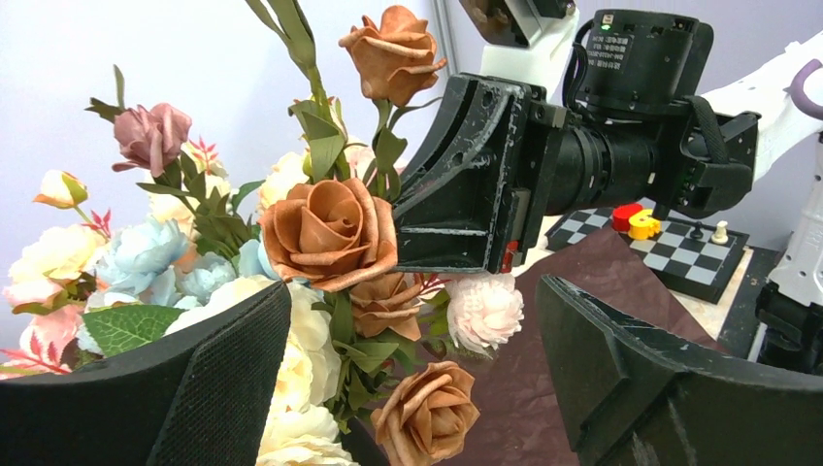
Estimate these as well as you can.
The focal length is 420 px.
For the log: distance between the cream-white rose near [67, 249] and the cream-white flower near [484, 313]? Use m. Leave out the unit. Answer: 0.317
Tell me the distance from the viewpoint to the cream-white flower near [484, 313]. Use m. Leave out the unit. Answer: 0.233
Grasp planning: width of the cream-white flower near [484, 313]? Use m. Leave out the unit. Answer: 0.042
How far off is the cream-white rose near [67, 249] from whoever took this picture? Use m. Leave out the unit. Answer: 0.315
